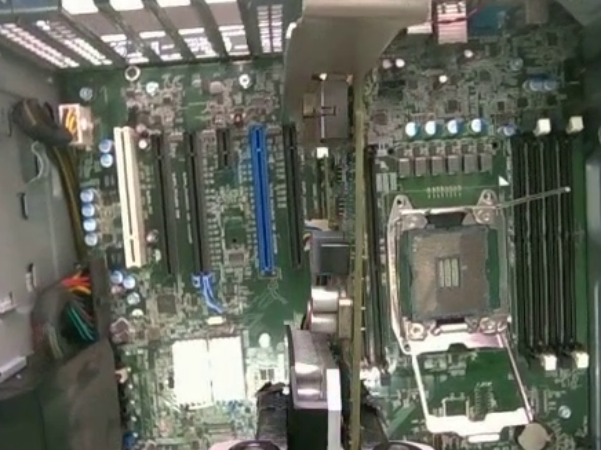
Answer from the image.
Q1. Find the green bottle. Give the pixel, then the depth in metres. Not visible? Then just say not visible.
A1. not visible

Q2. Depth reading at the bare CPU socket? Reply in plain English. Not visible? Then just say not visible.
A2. Estimated at 0.349 meters.

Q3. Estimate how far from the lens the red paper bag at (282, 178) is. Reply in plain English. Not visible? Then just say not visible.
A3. not visible

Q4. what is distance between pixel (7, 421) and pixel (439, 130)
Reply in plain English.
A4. About 0.282 meters, straight-line.

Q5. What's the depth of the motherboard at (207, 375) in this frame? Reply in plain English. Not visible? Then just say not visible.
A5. 0.344 meters or so.

